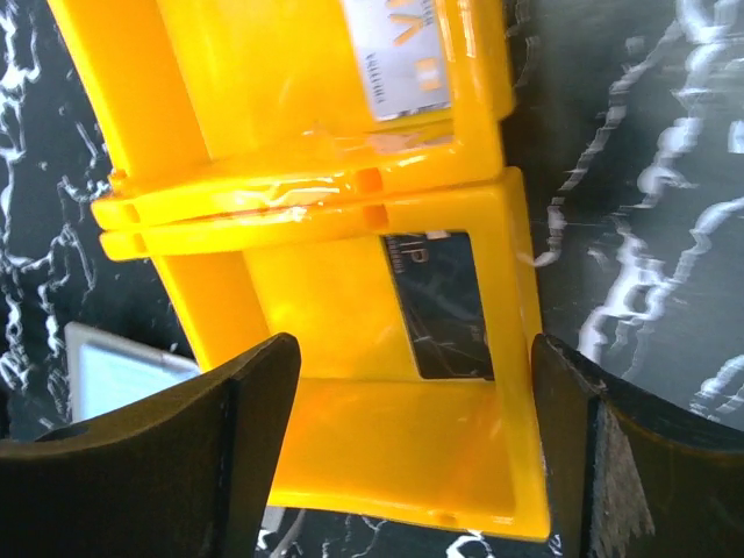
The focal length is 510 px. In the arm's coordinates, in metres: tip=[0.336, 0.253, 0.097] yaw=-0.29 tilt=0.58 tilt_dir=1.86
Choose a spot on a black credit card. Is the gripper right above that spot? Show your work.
Black credit card: at (431, 256)
Where the gripper would land: (474, 265)
Offset right in the picture ≈ -0.020 m
Offset up in the picture ≈ 0.001 m
Picture right, in the arm's axes = (cos(yaw), sin(yaw)) = (cos(-0.29), sin(-0.29)) = (0.958, -0.286)
Picture up, in the arm's axes = (-sin(yaw), cos(yaw)) = (0.286, 0.958)
Move = offset right × picture right + offset up × picture up = -0.020 × (0.958, -0.286) + 0.001 × (0.286, 0.958) = (-0.019, 0.007) m
Target = tip + move = (0.336, 0.253) + (-0.019, 0.007) = (0.317, 0.260) m
Distance to move = √((-0.019)² + 0.007²) = 0.02025 m
Lined up (within 0.02 m)? 0.02025 ≥ 0.02, so no
